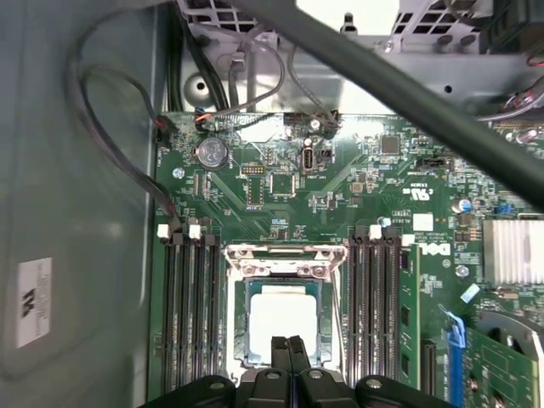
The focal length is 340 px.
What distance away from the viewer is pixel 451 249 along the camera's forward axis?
0.733 feet

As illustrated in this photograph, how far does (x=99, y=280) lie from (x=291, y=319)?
4.49 inches

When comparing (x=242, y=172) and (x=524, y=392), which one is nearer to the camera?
(x=524, y=392)

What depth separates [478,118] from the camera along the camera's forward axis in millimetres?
227

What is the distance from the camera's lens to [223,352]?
0.221 meters

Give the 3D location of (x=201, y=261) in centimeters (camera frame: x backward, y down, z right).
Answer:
(-22.3, 3.5, -4.7)

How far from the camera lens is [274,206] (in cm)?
22.8

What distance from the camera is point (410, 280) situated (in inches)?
7.88

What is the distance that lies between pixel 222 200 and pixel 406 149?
13.0 cm

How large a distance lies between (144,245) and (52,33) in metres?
0.129

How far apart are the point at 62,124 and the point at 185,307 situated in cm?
13.3

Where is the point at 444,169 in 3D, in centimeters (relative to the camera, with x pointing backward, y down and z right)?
(-22.7, -2.6, 11.7)

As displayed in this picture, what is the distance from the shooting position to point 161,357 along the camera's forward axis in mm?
220

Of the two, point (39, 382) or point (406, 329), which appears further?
point (406, 329)

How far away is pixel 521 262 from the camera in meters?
0.213

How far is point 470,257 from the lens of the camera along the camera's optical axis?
0.223 metres
